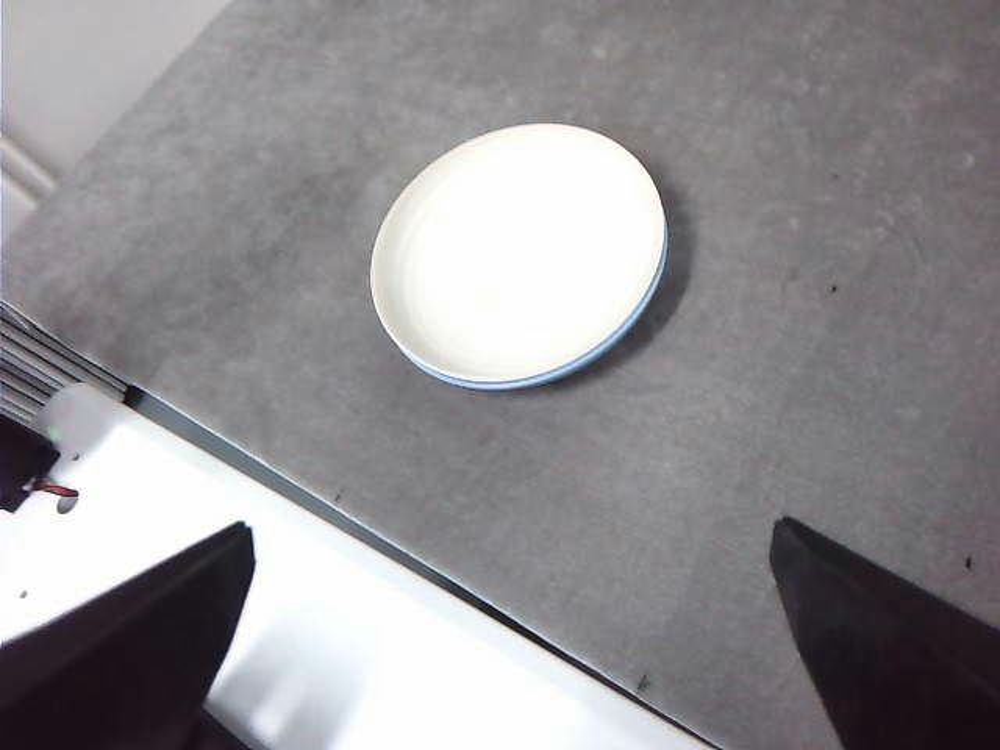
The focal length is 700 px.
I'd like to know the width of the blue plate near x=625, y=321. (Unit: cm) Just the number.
20.3
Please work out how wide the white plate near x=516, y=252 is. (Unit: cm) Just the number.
20.2
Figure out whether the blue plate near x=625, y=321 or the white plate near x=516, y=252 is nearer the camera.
blue plate
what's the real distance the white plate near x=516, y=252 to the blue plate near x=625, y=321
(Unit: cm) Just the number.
11.5
